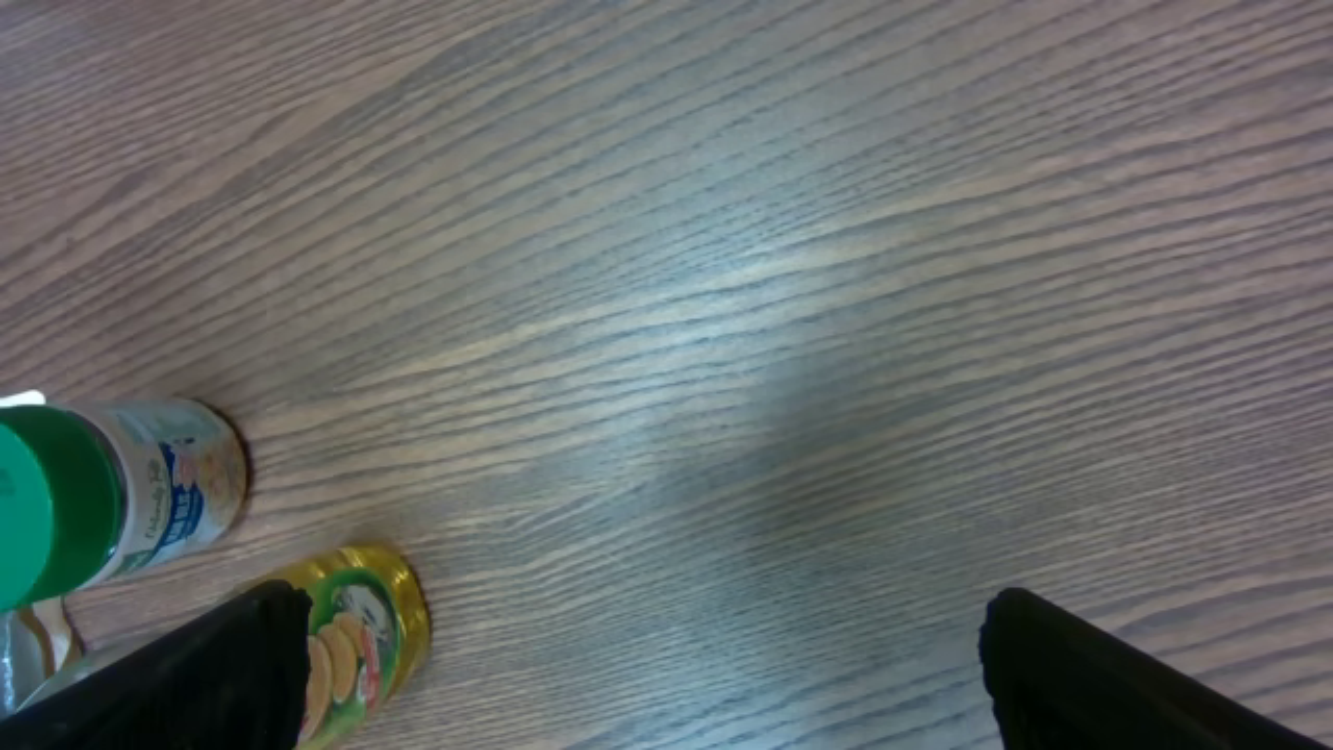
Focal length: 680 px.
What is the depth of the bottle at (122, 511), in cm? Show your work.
Real size ≈ 6.0 cm
Edge pixels: (118, 405), (125, 573)
Size in the image = √((125 − 118)² + (573 − 405)²) = 168 px
Distance from the camera = focal length × real size / size in the image = 680 × 6.0 / 168 = 24.3 cm
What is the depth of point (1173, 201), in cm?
23.8
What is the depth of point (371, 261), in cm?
28.0
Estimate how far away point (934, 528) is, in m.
0.251
